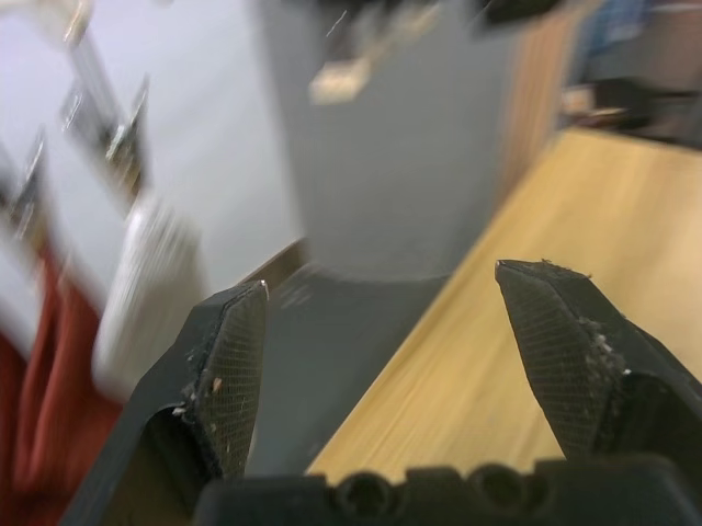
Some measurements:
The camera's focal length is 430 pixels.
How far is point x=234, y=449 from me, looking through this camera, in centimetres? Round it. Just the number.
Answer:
7
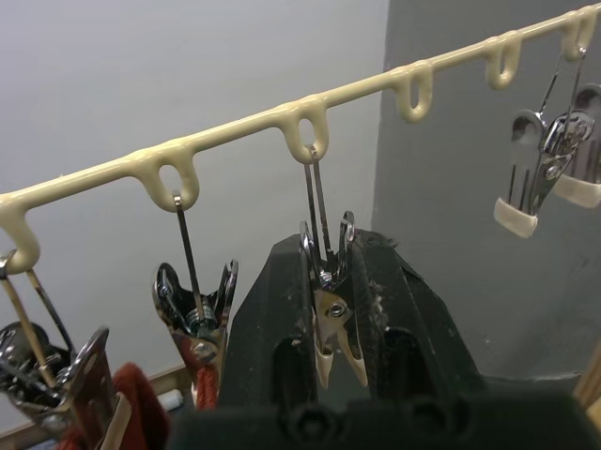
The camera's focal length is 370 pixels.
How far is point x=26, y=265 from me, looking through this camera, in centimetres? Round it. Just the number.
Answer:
11
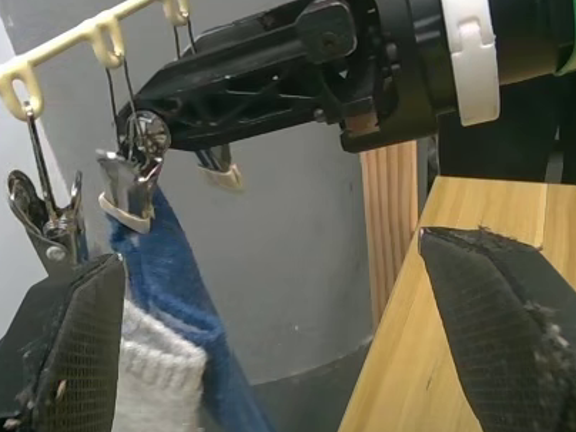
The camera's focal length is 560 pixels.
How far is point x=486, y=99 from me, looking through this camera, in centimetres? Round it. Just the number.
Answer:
15
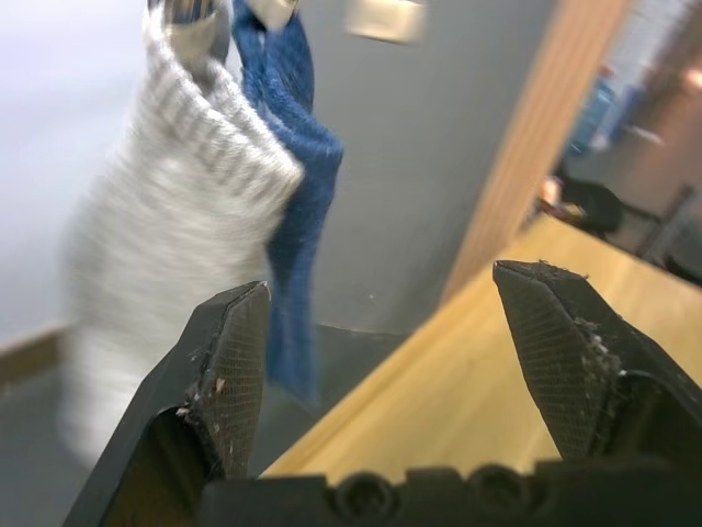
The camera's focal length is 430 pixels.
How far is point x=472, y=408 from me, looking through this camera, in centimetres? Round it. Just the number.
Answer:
26
